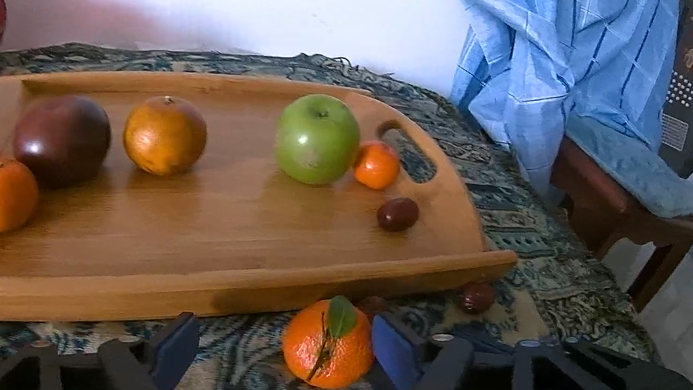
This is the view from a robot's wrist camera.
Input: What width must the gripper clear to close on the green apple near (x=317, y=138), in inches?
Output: 2.1 inches
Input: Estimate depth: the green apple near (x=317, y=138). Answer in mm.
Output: 246 millimeters
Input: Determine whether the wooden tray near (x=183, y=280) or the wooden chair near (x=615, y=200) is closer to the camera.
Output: the wooden tray
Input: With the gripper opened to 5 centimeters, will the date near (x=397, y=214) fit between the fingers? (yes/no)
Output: yes
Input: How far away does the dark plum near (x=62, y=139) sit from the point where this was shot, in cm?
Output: 20.1 centimeters
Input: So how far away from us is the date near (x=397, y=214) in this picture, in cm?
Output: 24.8 centimeters
